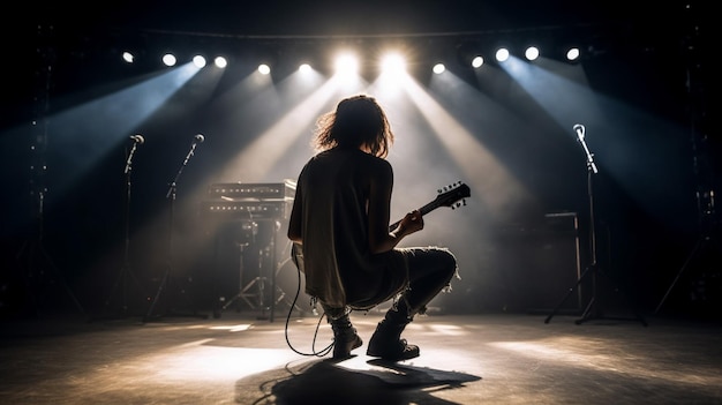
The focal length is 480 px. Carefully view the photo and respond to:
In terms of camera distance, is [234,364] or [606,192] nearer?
[234,364]

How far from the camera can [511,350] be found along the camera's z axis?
10.8ft

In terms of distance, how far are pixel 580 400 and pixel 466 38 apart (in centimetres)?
579

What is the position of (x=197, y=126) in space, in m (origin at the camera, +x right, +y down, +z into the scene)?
(-2.73, -1.28, 7.98)

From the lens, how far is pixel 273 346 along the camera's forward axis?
11.5ft

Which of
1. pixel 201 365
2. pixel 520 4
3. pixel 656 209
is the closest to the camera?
pixel 201 365

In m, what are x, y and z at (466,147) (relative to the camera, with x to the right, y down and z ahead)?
(1.82, -0.95, 8.20)

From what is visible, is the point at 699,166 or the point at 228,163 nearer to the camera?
the point at 699,166

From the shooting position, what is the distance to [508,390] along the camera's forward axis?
83.2 inches

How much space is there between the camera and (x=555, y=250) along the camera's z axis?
21.2 ft

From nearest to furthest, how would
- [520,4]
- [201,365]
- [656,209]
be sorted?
1. [201,365]
2. [520,4]
3. [656,209]

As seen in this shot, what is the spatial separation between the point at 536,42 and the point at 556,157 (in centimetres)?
209

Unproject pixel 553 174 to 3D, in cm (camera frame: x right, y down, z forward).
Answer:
(313, -45, 778)

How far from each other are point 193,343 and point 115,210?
463 cm

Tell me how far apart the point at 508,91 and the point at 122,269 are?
6.42m

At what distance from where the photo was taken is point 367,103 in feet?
8.82

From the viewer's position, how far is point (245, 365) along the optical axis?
2768 mm

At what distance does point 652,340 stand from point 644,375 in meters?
1.55

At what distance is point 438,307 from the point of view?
6477 millimetres

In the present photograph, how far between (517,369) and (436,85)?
6340 millimetres

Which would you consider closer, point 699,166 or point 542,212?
point 699,166

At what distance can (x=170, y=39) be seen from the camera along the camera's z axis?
666 centimetres

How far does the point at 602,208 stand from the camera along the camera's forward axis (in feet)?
24.1
